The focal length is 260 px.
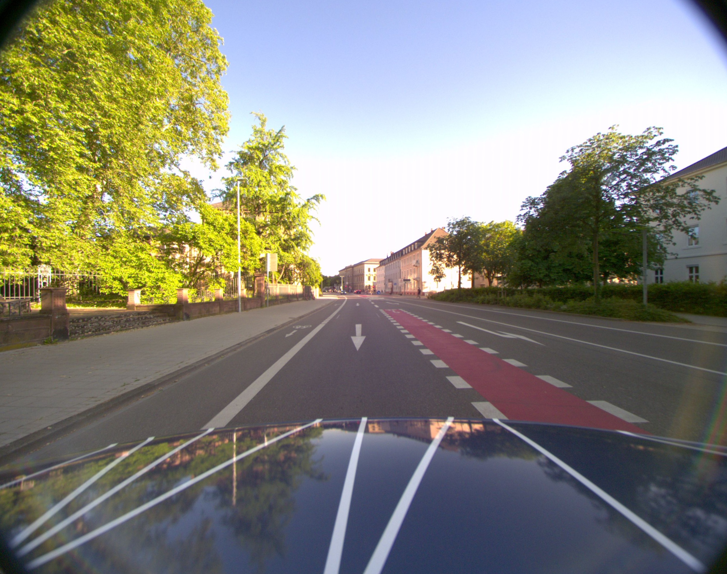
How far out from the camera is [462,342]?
774cm

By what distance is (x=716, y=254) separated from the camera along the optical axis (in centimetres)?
2457

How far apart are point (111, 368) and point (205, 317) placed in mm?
8487

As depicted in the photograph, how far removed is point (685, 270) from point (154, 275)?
47.4 meters

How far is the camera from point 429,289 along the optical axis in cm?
5995

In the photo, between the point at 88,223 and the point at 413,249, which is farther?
the point at 413,249

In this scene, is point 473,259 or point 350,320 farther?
point 473,259

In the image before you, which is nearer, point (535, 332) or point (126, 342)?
point (126, 342)

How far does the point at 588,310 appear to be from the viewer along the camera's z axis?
14.1m

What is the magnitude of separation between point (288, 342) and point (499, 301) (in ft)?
72.8

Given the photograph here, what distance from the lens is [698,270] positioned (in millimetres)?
25928

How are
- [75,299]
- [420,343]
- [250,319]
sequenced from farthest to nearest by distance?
[75,299] > [250,319] > [420,343]

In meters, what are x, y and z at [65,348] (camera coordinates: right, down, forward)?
(-8.00, 1.57, 6.82)

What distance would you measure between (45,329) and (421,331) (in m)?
10.9

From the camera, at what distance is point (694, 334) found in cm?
903

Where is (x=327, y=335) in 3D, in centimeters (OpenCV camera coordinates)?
(-134, 166, 922)

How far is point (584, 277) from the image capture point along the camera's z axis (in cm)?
2538

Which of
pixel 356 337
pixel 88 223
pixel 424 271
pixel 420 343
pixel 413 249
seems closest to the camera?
pixel 420 343

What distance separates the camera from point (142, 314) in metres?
10.9

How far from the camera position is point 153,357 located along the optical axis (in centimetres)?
618

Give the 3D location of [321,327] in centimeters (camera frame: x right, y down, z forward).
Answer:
(-194, 168, 1150)

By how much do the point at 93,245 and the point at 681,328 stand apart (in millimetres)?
40707

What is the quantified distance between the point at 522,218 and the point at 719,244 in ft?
79.4
